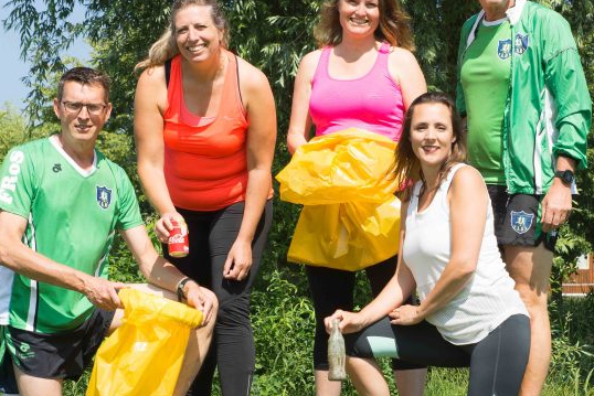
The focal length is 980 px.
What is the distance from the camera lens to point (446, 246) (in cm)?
456

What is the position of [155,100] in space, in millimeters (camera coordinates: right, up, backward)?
(-752, 515, -5195)

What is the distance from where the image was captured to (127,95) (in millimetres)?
12955

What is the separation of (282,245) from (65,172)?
5352 millimetres

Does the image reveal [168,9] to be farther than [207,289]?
Yes

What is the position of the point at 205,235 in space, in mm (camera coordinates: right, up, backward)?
(-495, -204, -5338)

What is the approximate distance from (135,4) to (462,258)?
8268 mm

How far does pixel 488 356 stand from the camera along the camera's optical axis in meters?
4.47

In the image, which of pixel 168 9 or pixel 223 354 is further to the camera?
pixel 168 9

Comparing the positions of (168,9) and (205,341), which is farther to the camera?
(168,9)

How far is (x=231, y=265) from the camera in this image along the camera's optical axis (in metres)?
5.13

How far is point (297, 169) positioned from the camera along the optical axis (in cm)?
494

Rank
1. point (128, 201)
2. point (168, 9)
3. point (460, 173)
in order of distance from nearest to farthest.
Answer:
point (460, 173), point (128, 201), point (168, 9)

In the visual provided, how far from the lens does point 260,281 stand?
10.1 metres

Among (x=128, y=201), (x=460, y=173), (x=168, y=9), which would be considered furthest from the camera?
(x=168, y=9)

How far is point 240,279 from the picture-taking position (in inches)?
203

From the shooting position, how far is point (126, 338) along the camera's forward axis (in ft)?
15.8

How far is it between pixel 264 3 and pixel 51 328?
6.79 metres

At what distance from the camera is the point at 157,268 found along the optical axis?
5.16 meters

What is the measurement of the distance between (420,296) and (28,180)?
6.75ft

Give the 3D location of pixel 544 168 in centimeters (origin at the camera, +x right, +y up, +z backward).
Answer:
(122, 15, -483)

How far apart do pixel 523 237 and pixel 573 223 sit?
45.2ft

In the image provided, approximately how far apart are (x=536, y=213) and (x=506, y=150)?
1.13 feet
